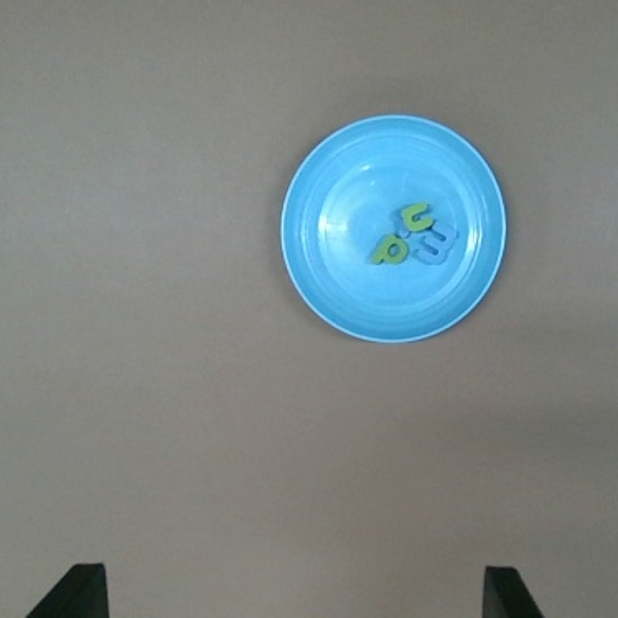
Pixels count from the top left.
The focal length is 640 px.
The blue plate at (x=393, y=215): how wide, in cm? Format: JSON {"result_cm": 19.8}
